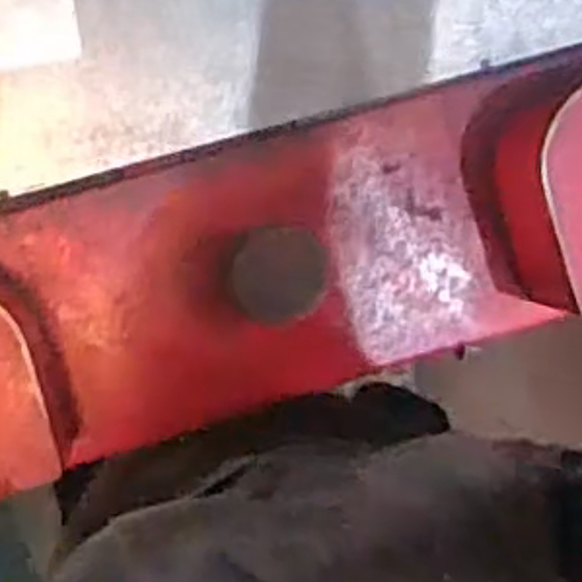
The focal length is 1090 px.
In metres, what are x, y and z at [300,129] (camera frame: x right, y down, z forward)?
(0.006, -0.098, 0.654)

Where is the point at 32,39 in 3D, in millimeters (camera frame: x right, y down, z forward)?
(-127, -123, 520)

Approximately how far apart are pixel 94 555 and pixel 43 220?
30.3 cm

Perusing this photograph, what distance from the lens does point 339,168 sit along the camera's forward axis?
65.5cm

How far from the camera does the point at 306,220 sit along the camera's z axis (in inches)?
25.72

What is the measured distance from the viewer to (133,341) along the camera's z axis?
0.65 m

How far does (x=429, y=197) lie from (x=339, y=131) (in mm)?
67

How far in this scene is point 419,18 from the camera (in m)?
0.55

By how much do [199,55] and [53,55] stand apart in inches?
2.83

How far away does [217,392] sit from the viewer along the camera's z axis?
0.66 meters

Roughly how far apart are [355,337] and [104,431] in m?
0.16

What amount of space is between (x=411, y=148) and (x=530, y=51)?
0.389ft

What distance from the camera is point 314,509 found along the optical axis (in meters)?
0.35

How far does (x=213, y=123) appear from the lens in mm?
538

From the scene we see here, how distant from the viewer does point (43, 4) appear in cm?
51.9

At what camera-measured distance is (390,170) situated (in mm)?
658

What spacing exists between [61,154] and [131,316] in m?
0.14

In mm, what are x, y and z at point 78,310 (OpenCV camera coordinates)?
(-124, 11, 636)
